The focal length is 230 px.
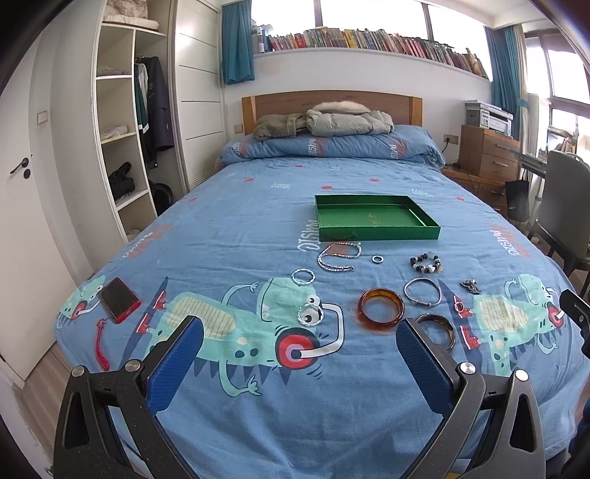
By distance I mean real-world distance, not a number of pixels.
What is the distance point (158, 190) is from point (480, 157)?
2.524 metres

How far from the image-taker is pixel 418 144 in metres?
1.283

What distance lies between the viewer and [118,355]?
0.267m

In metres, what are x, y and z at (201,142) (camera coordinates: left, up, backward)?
(0.783, 0.860, -1.539)

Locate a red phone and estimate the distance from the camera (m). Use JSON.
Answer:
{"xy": [119, 299], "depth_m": 0.376}

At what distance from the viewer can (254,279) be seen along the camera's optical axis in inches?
16.34

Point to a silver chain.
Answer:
(337,257)

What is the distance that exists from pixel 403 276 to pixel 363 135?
127.0cm

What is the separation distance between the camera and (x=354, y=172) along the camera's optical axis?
1.036 m

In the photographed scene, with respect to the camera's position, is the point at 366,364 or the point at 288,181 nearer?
the point at 366,364

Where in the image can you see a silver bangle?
(422, 291)

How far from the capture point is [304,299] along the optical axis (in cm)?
36.6

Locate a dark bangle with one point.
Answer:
(439, 330)

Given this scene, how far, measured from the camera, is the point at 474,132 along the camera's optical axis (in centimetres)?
130.8

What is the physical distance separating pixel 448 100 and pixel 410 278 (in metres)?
2.085

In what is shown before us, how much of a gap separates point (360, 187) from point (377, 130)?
80.2 cm

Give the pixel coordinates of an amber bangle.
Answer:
(381, 311)

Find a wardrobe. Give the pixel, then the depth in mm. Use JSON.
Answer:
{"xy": [125, 147], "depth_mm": 981}

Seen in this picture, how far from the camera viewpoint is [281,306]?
35.8 cm

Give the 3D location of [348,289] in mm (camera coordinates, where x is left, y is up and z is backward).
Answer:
(-84, -67, -380)

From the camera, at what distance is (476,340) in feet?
0.827

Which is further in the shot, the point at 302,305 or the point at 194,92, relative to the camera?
the point at 194,92

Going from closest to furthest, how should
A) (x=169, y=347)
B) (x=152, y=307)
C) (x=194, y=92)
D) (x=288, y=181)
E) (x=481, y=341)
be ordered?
1. (x=169, y=347)
2. (x=481, y=341)
3. (x=152, y=307)
4. (x=288, y=181)
5. (x=194, y=92)
